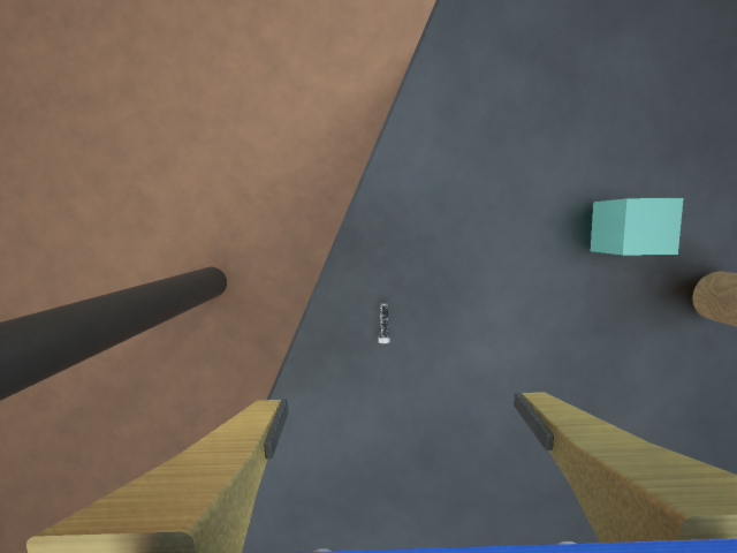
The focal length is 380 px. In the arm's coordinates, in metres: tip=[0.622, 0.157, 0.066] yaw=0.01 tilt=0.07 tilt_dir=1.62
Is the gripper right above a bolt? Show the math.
Bolt: at (384, 324)
Where the gripper would land: (384, 320)
Gap right in the picture ≈ -0.001 m
Gap up in the picture ≈ -0.002 m
Picture right, in the arm's axes = (cos(yaw), sin(yaw)) = (cos(0.01), sin(0.01)) = (1.000, 0.010)
Picture up, in the arm's axes = (-sin(yaw), cos(yaw)) = (-0.010, 1.000)
Move = gap right × picture right + gap up × picture up = -0.001 × (1.000, 0.010) + (-0.002) × (-0.010, 1.000) = (-0.001, -0.002) m
Target = tip + move = (0.622, 0.157) + (-0.001, -0.002) = (0.621, 0.155) m
Distance to move = √((-0.001)² + (-0.002)²) = 0.002 m
Lined up (within 0.02 m)? 0.002 < 0.02, so yes
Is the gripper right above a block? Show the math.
Block: at (637, 226)
Where the gripper would land: (384, 320)
Gap right in the picture ≈ 0.127 m
Gap up in the picture ≈ 0.051 m
Picture right, in the arm's axes = (cos(yaw), sin(yaw)) = (cos(0.01), sin(0.01)) = (1.000, 0.010)
Picture up, in the arm's axes = (-sin(yaw), cos(yaw)) = (-0.010, 1.000)
Move = gap right × picture right + gap up × picture up = 0.127 × (1.000, 0.010) + 0.051 × (-0.010, 1.000) = (0.126, 0.052) m
Target = tip + move = (0.622, 0.157) + (0.126, 0.052) = (0.748, 0.209) m
Distance to move = √(0.126² + 0.052²) = 0.136 m
Lined up (within 0.02 m)? 0.136 ≥ 0.02, so no
